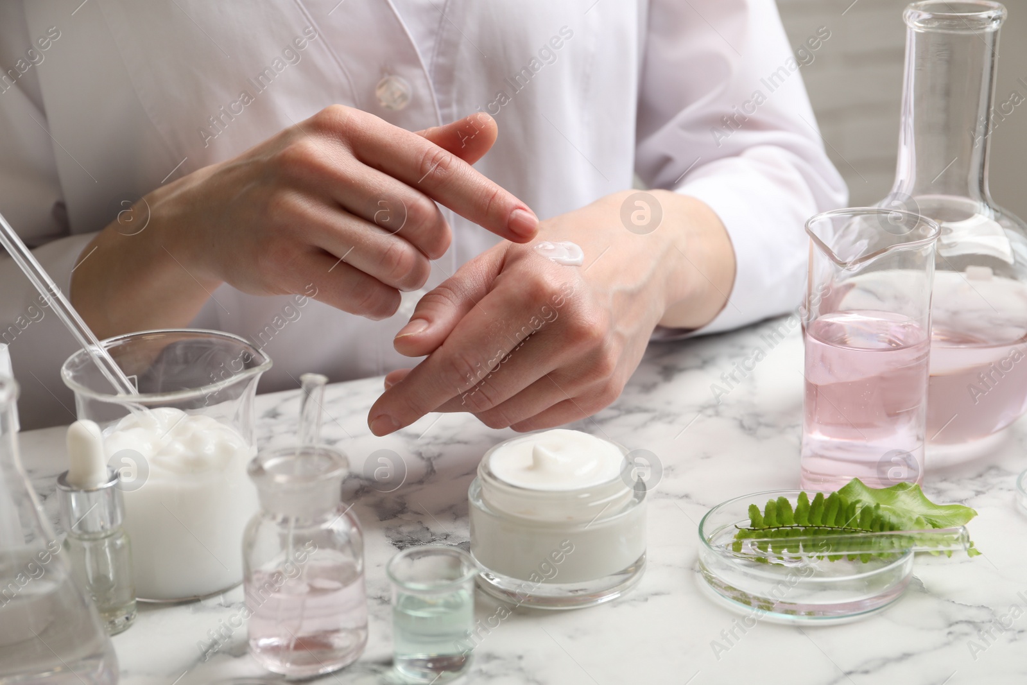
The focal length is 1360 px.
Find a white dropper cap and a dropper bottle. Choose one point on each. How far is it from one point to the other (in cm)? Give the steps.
White dropper cap: pixel (88, 484), depth: about 45.8 cm
Dropper bottle: pixel (97, 528), depth: about 46.5 cm
Offset in the image plane: about 1.6 cm
Depth offset = 46.5 - 45.8 = 0.7 cm
Distance = sqrt(offset in the image plane^2 + depth offset^2) = sqrt(1.6^2 + 0.7^2) = 1.7 cm
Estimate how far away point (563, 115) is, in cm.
75.0
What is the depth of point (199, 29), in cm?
66.1
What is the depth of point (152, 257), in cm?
63.2
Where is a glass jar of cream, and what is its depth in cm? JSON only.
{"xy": [557, 520], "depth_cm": 48.2}
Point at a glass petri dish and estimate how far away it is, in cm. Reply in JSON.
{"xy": [793, 576], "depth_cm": 49.0}
